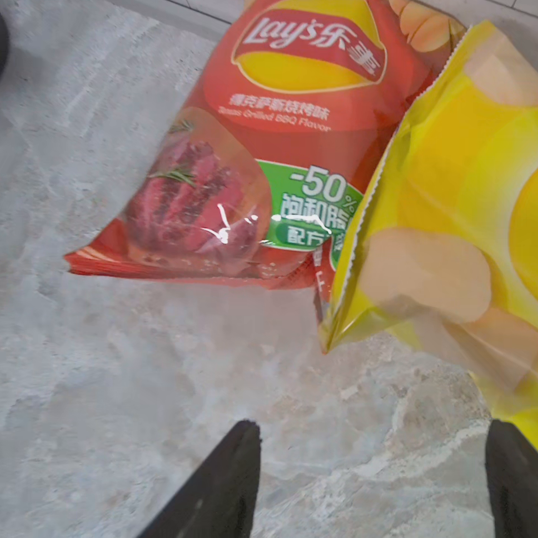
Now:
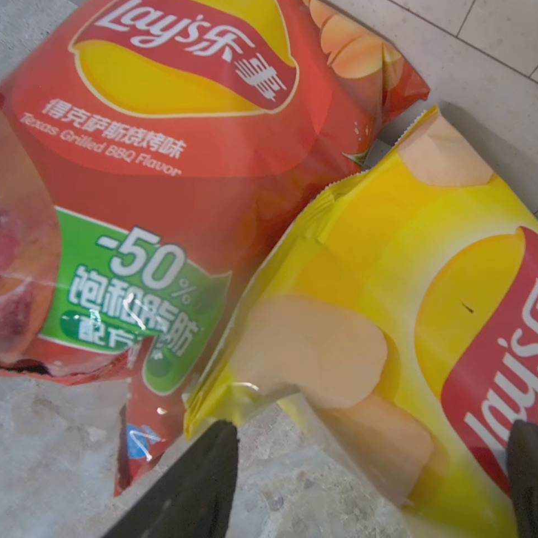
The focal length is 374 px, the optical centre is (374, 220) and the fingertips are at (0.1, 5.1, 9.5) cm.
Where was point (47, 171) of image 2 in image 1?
[244, 139]
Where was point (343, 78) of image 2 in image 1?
[420, 52]
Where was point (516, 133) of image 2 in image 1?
out of view
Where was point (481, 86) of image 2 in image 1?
[535, 45]
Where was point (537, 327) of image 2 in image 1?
out of view
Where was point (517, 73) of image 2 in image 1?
out of view
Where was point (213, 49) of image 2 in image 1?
[330, 42]
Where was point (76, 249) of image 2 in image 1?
[278, 184]
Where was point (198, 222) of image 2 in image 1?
[349, 159]
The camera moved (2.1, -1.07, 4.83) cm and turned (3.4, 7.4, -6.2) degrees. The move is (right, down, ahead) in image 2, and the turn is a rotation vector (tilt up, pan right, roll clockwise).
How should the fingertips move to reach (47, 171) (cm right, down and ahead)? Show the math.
Same point in image 1: (244, 139)
Lens distortion: small
Corrected for the turn = (244, 139) rotated by (-3.4, -7.4, 6.2) degrees = (198, 142)
Shift in x = 198 - 47 = 151 px
Pixels from centre = 198 - 374 = -176 px
Depth = (focal length × move right - pixels from centre × move ahead) / shift = (374 × 2.1 - (-176) × 4.83) / 151 = (785.4 - (-850.08)) / 151 = 1635.48 / 151 = 10.8 cm
Right of the camera = (x - centre x) × depth / focal length = (47 - 374) × 10.8 / 374 = -9.4 cm
Down from the camera = (y - centre y) × depth / focal length = (171 - 220) × 10.8 / 374 = -1.4 cm
From the fingertips = (right, down, depth) - fingertips = (-9.4, -1.4, 10.8) - (0.1, 5.1, 9.5) = (-9.5, -6.5, 1.3) cm
Between the fingers? no
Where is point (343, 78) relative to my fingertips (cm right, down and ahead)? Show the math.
Same point in image 1: (420, 52)
Lens distortion: small
Corrected for the turn = (420, 52) rotated by (-3.4, -7.4, 6.2) degrees = (387, 83)
Shift in x = 387 - 343 = 44 px
Pixels from centre = 387 - 374 = 13 px
Depth = (focal length × move right - pixels from centre × move ahead) / shift = (374 × 2.1 - 13 × 4.83) / 44 = (785.4 - 62.79) / 44 = 722.61 / 44 = 16.4 cm
Right of the camera ≈ -1.4 cm
Down from the camera ≈ -5.8 cm
From the fingertips = (right, down, depth) - fingertips = (-1.4, -5.8, 16.4) - (0.1, 5.1, 9.5) = (-1.5, -10.9, 6.9) cm
Between the fingers? no
